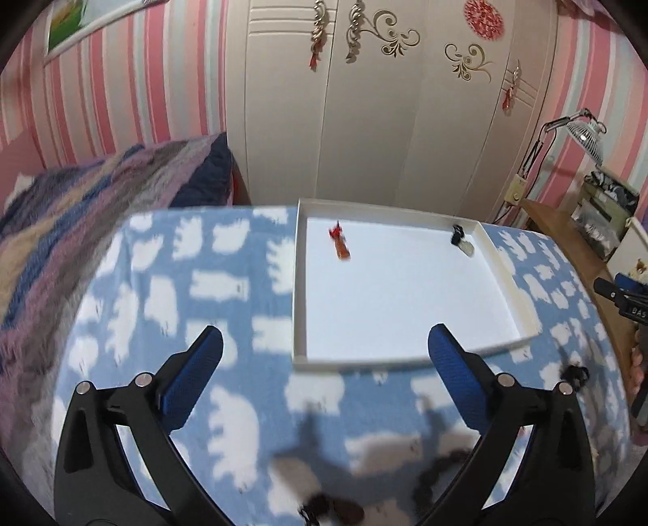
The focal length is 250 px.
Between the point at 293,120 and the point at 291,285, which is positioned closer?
the point at 291,285

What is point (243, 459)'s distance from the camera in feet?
0.52

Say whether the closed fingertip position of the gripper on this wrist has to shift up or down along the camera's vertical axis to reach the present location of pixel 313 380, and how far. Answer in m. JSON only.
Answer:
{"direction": "down", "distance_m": 0.085}

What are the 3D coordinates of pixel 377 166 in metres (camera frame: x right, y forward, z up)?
(0.248, 1.077, 0.420)

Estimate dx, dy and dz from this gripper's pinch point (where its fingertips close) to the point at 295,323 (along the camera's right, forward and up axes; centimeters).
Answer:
(-2.8, 11.0, -2.9)

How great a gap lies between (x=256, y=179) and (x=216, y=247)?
2.717 feet

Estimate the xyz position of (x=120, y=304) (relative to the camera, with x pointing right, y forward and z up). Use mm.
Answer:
(-260, 237, -59)

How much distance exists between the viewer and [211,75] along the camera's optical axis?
3.584 feet

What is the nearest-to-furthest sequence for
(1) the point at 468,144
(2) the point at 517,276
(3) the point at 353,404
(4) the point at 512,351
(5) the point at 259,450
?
(5) the point at 259,450
(3) the point at 353,404
(4) the point at 512,351
(2) the point at 517,276
(1) the point at 468,144

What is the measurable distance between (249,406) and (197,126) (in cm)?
168.3

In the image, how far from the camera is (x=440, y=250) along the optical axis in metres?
0.38

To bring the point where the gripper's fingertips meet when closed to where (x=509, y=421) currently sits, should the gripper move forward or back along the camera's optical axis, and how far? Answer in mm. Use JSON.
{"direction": "back", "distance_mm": 87}

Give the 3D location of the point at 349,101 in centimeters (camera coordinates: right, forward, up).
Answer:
(10.1, 84.3, 61.9)

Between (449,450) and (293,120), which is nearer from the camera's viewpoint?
(449,450)

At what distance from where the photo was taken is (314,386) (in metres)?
0.22

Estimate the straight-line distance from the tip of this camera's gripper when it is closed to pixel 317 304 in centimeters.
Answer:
15.5

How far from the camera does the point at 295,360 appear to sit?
0.667 ft

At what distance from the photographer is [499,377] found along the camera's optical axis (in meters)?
0.06

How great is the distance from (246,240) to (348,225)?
15.5 cm

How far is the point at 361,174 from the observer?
1.10 metres

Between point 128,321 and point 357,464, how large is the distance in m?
0.29

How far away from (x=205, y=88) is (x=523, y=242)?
170.3 cm

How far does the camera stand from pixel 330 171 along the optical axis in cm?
107.3

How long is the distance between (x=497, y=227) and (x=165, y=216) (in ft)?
2.15

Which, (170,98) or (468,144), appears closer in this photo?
(468,144)

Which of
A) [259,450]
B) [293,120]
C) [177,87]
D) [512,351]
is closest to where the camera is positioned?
[259,450]

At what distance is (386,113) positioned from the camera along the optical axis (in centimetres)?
88.7
